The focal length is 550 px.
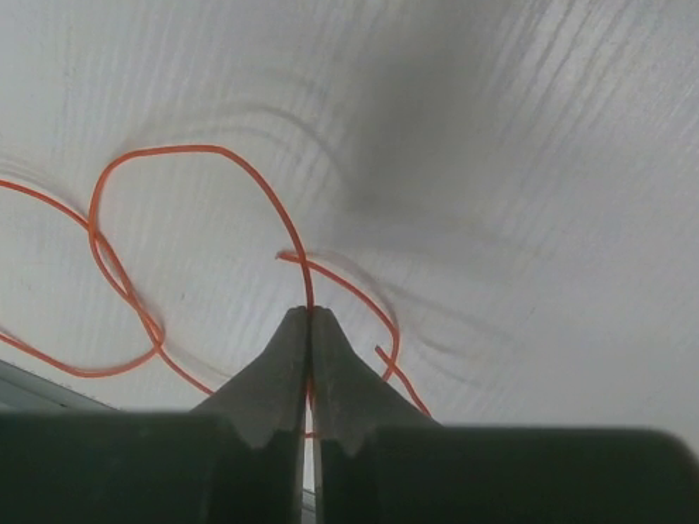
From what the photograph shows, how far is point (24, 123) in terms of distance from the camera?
166mm

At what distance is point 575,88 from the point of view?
141 millimetres

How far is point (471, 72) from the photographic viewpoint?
0.142 metres

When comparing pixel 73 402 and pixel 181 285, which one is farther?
pixel 73 402

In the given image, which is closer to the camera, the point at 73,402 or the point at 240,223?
the point at 240,223

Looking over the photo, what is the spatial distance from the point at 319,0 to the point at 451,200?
2.53 inches

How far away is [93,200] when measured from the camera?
17.6 cm

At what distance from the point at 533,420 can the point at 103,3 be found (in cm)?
18.7

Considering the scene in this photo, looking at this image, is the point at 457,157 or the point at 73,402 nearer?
the point at 457,157

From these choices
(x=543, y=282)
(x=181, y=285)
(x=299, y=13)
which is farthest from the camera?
(x=181, y=285)

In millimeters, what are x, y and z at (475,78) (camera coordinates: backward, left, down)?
(-143, -32, -47)

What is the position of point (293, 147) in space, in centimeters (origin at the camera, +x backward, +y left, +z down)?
(-15.8, 1.6, -3.3)

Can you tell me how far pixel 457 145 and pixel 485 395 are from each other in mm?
88

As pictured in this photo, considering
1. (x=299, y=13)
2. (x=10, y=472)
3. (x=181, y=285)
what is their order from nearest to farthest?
(x=10, y=472)
(x=299, y=13)
(x=181, y=285)

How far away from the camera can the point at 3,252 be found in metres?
0.192

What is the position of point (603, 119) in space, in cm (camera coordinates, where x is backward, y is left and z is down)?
(-14.3, -6.4, -3.6)

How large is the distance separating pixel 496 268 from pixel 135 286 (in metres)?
0.122

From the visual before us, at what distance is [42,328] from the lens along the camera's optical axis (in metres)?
0.207

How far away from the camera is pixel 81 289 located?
0.639ft

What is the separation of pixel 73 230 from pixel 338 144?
0.098 meters

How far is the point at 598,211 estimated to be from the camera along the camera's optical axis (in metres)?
0.155

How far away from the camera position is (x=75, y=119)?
16.3 cm

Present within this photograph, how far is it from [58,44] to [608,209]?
0.162 m
